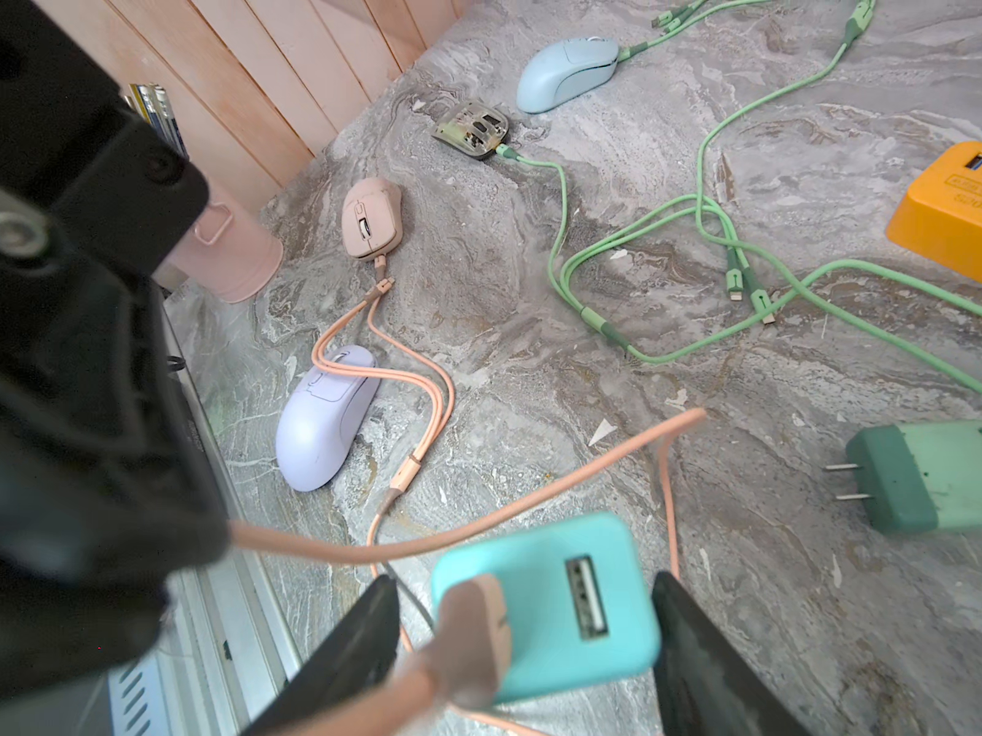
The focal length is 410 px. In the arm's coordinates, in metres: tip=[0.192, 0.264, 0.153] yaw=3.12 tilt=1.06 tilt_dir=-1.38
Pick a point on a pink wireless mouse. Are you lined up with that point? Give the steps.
Pink wireless mouse: pixel (372, 220)
Spot straight below the gripper: (529, 597)
Offset right in the picture ≈ -0.202 m
Offset up in the picture ≈ 0.316 m
Picture right, in the arm's axes = (cos(yaw), sin(yaw)) = (cos(3.12), sin(3.12)) = (-1.000, 0.022)
Picture up, in the arm's axes = (-sin(yaw), cos(yaw)) = (-0.022, -1.000)
Move = offset right × picture right + offset up × picture up = -0.202 × (-1.000, 0.022) + 0.316 × (-0.022, -1.000) = (0.195, -0.320) m
Target = tip + move = (0.192, 0.264) + (0.195, -0.320) = (0.387, -0.056) m
Distance to move = √(0.195² + (-0.320)²) = 0.375 m
Lined up (within 0.02 m)? 0.375 ≥ 0.02, so no
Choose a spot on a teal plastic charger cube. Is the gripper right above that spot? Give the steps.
Teal plastic charger cube: pixel (623, 613)
Spot straight below the gripper: (529, 597)
Offset right in the picture ≈ 0.023 m
Offset up in the picture ≈ -0.004 m
Picture right, in the arm's axes = (cos(yaw), sin(yaw)) = (cos(3.12), sin(3.12)) = (-1.000, 0.022)
Picture up, in the arm's axes = (-sin(yaw), cos(yaw)) = (-0.022, -1.000)
Move = offset right × picture right + offset up × picture up = 0.023 × (-1.000, 0.022) + (-0.004) × (-0.022, -1.000) = (-0.023, 0.005) m
Target = tip + move = (0.192, 0.264) + (-0.023, 0.005) = (0.169, 0.269) m
Distance to move = √((-0.023)² + 0.005²) = 0.024 m
Lined up (within 0.02 m)? 0.024 ≥ 0.02, so no
